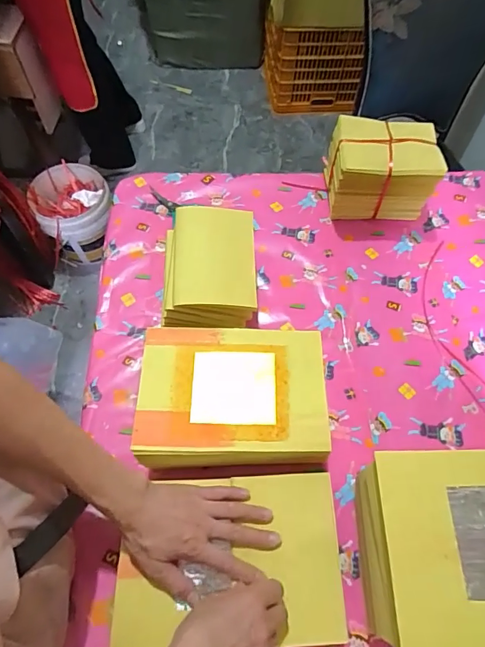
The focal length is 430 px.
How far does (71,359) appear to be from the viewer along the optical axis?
4.724 feet

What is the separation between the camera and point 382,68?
1.13 m

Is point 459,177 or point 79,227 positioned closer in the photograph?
point 459,177

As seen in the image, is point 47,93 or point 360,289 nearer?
point 360,289

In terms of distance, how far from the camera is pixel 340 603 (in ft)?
1.51

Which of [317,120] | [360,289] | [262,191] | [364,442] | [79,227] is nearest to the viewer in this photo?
[364,442]

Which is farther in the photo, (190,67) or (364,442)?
(190,67)

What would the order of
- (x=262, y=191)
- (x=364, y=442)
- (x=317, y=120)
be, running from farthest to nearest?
(x=317, y=120), (x=262, y=191), (x=364, y=442)

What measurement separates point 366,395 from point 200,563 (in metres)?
0.31

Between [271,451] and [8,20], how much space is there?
1.36 meters

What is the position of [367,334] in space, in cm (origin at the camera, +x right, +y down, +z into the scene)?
(19.7, 1.7, 66.5)

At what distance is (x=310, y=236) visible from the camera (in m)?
0.74

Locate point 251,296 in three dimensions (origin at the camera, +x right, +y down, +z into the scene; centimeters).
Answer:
(1.3, -3.8, 57.6)

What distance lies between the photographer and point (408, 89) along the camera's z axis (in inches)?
46.29

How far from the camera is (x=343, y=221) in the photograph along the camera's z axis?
75.4cm

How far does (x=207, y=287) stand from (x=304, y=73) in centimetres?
152.0

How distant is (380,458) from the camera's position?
0.43 m

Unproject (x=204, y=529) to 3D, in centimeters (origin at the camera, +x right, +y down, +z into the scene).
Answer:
(-4.0, 22.0, 47.4)

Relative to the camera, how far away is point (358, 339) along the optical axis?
662 millimetres

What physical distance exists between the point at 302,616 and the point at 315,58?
5.906ft

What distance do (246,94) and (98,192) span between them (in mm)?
917

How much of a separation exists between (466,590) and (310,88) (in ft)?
6.01

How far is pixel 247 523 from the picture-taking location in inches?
19.33
